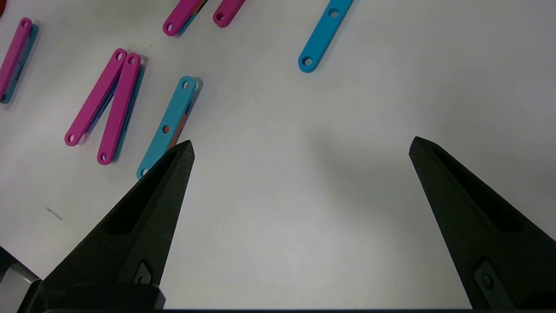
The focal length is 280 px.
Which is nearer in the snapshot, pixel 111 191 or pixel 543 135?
pixel 543 135

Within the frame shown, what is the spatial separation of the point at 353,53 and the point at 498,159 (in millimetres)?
146

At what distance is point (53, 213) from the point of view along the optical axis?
0.339 m

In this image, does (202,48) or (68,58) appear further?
(68,58)

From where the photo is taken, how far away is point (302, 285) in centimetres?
24.2

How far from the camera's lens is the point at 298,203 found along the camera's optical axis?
0.253 meters

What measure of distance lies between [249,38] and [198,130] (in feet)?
0.354

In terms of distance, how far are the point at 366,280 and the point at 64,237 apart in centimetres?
33.9

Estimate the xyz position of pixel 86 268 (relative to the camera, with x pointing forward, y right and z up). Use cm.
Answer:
(6.5, -4.5, -2.5)

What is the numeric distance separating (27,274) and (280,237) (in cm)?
41.3

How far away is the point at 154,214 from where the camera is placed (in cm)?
8.4

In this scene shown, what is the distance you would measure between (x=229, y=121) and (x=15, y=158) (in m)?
0.313

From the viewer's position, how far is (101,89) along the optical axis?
1.058 ft

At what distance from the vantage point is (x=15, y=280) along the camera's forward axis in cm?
41.4

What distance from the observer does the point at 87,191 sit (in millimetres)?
327

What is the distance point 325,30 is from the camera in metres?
0.259

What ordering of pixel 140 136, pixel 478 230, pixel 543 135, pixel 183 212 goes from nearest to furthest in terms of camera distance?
pixel 478 230 < pixel 543 135 < pixel 183 212 < pixel 140 136

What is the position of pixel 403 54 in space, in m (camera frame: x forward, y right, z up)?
(0.244, 0.107, 0.091)

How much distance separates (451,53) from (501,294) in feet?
0.724

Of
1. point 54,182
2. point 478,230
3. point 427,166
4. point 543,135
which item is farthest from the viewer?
point 54,182

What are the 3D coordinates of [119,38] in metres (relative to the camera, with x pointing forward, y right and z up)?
(0.341, -0.195, 0.149)

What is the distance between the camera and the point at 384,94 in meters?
0.244

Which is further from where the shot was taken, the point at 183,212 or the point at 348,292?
the point at 183,212
